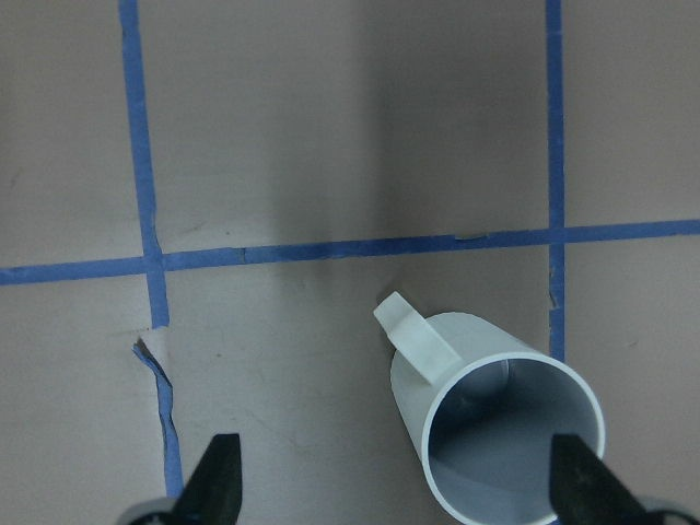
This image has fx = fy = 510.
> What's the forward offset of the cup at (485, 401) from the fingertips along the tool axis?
6.0 in
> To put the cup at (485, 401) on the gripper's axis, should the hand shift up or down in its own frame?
down
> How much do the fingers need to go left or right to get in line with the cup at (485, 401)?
right: 2.7 in
